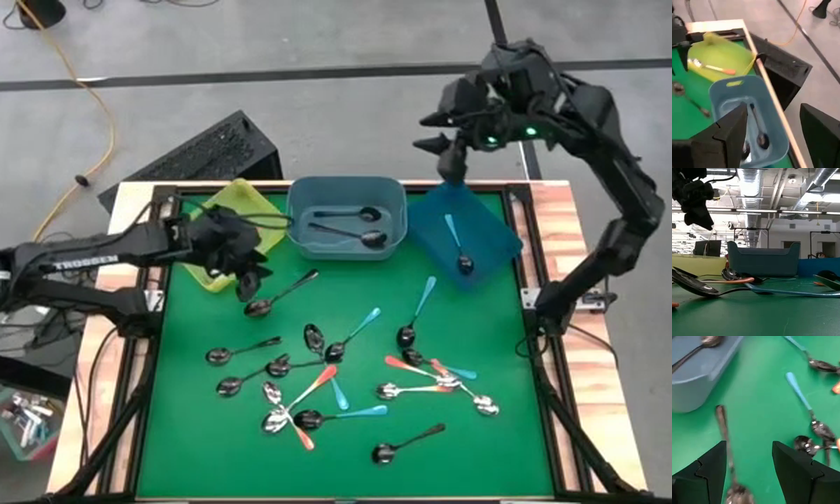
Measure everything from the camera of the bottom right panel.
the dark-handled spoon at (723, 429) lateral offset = 31 millimetres left.
